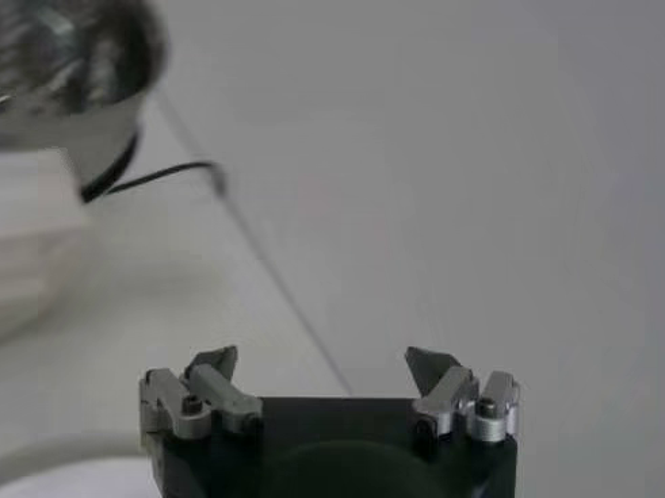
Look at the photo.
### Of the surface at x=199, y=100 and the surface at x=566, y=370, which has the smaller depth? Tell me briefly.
The closer one is the surface at x=566, y=370.

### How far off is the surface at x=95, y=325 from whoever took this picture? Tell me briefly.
Estimated at 13.8 inches.

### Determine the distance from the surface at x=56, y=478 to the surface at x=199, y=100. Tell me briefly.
My estimate is 18.8 inches.

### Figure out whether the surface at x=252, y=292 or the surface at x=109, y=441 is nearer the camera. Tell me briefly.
Going with the surface at x=109, y=441.

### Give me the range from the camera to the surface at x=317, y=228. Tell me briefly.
Its depth is about 20.6 inches.

